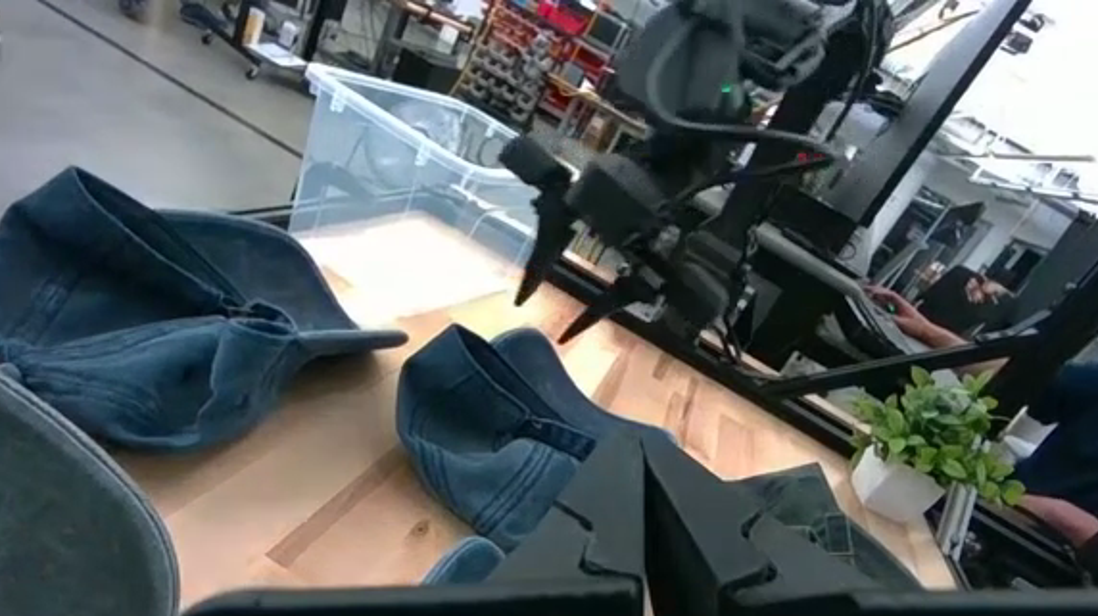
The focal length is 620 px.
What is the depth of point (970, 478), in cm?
56.6
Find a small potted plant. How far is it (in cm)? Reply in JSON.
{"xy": [922, 448], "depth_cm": 56.7}
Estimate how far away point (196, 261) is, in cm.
38.7
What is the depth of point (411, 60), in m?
3.203
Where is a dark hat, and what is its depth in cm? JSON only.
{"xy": [158, 315], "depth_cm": 37.3}
